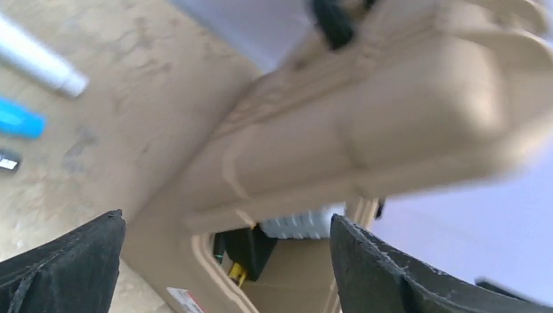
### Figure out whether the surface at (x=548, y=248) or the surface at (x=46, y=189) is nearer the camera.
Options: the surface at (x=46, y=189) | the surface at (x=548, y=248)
the surface at (x=46, y=189)

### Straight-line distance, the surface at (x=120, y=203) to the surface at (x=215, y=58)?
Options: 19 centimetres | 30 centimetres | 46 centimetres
30 centimetres

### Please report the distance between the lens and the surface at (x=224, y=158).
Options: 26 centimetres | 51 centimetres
26 centimetres

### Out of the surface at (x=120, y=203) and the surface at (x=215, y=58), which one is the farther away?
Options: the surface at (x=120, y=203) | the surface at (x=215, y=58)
the surface at (x=215, y=58)

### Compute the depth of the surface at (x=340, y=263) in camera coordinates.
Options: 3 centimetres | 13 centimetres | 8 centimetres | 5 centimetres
13 centimetres

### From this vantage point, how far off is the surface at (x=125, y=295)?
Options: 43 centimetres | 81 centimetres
43 centimetres

